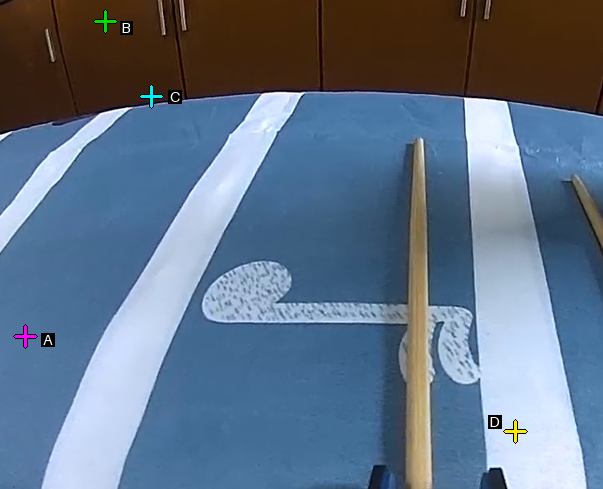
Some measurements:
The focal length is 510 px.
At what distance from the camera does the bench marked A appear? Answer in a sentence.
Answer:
Its depth is about 186 mm.
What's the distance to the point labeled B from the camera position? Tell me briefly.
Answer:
Close to 1257 mm.
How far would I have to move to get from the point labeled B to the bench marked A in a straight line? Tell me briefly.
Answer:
Around 1343 mm.
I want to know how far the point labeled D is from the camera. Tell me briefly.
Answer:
Roughly 127 mm.
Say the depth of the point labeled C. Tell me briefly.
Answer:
About 1394 mm.
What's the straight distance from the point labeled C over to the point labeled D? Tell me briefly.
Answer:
Approximately 1450 mm.
